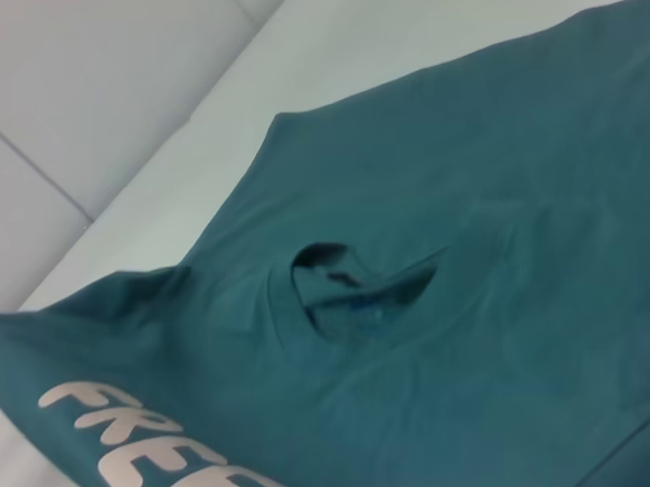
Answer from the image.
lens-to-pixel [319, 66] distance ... 84.4cm
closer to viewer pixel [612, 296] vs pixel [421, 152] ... pixel [612, 296]
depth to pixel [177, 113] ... 108.9cm
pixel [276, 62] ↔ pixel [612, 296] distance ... 69.7cm
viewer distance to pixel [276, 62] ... 96.5cm
